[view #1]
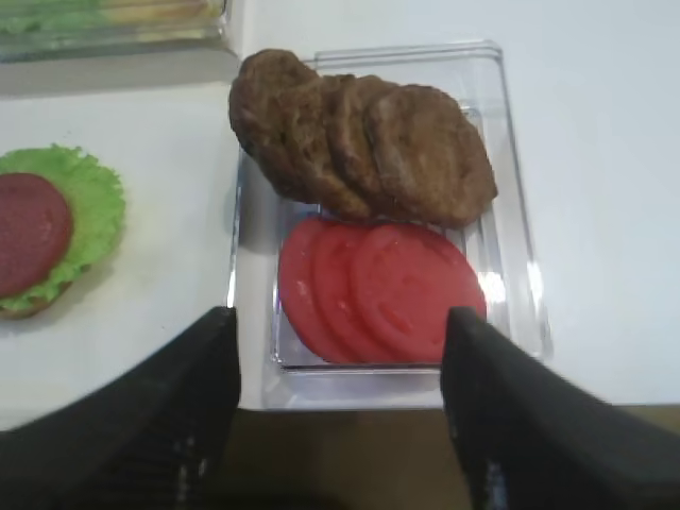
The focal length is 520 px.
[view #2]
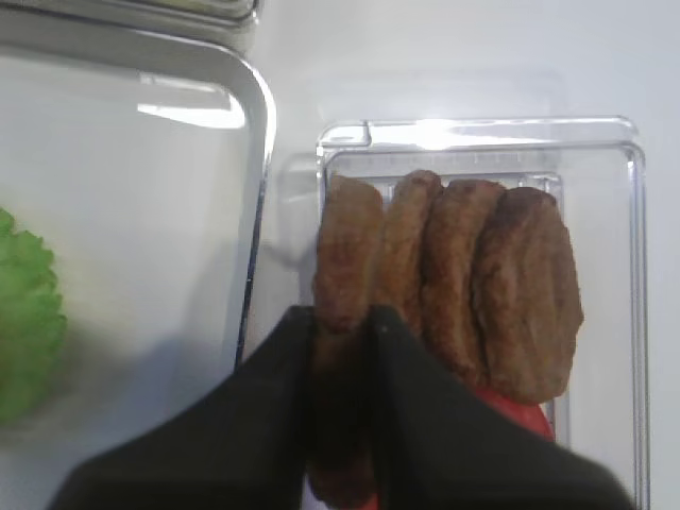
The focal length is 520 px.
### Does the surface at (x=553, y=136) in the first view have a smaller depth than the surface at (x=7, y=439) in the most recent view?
no

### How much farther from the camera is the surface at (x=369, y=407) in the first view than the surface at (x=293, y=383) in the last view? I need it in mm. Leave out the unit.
203

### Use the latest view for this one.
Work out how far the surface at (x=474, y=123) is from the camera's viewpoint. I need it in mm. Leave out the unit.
255

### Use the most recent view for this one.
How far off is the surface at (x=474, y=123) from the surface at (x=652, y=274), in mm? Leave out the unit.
123

